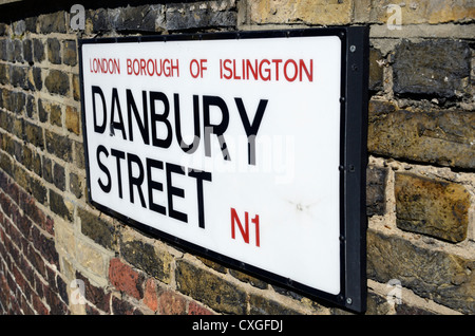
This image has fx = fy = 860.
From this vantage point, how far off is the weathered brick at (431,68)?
99.3 cm
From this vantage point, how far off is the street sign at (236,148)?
119.2 cm
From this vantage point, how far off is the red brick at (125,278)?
154.9 cm
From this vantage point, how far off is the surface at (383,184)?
106.4 cm
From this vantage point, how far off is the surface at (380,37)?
103.7 cm
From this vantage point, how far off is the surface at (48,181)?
183.8 cm
